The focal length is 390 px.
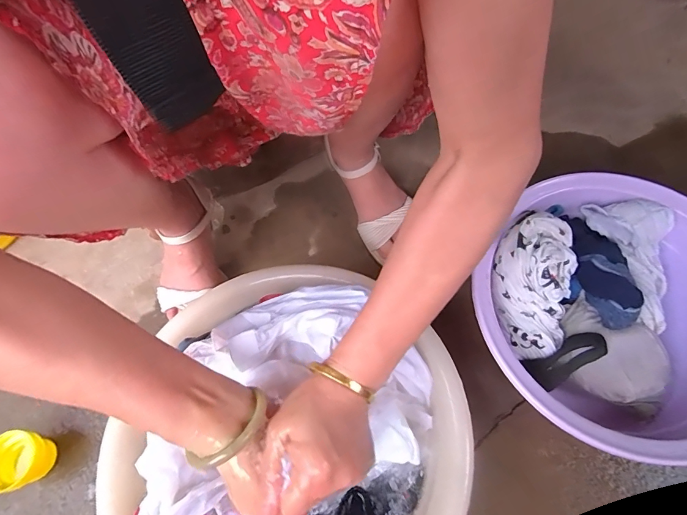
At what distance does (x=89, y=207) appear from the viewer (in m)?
0.277

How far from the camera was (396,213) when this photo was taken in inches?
21.12

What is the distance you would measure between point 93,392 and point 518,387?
0.350m

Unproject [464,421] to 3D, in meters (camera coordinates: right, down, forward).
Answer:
(0.112, 0.151, 0.350)

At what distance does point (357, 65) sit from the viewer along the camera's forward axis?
0.606 ft

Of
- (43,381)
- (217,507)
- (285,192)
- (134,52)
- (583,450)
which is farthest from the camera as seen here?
(285,192)

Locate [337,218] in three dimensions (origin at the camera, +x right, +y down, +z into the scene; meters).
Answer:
(-0.006, -0.060, 0.601)

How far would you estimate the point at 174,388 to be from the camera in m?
0.285

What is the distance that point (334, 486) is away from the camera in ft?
0.874

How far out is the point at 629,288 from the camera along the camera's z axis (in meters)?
0.420

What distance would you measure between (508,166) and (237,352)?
0.885 feet

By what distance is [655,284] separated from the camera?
0.460m

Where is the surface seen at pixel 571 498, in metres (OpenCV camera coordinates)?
(0.258, 0.272, 0.418)

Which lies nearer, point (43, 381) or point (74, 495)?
point (43, 381)

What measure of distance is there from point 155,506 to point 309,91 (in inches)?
14.05

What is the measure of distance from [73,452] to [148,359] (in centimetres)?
32.7

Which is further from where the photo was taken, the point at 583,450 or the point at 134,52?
the point at 583,450

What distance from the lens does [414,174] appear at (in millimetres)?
642

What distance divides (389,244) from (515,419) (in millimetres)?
271

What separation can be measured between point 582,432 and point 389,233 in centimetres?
31.8

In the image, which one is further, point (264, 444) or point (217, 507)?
point (217, 507)

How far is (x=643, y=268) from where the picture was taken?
0.457 metres

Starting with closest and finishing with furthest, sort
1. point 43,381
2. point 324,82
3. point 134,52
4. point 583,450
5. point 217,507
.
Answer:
point 134,52
point 324,82
point 43,381
point 217,507
point 583,450
